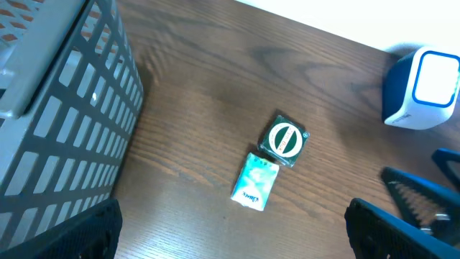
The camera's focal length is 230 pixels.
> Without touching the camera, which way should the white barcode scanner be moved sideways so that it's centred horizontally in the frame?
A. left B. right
A
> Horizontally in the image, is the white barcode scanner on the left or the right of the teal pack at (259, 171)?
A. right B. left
A
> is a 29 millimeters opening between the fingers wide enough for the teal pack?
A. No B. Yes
A
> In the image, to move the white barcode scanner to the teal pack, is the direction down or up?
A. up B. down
B
